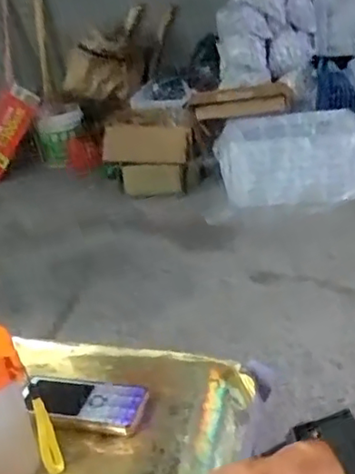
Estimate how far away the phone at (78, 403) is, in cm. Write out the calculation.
Edge pixels: (24, 400), (144, 412)
Physical size across the view ~ 11.1 cm
Apparent size = sqrt((144 - 24)**2 + (412 - 400)**2) = 121 px
Focal length ~ 610 px
Distance = focal length * physical size / apparent size = 610 * 11.1 / 121 = 56.0 cm
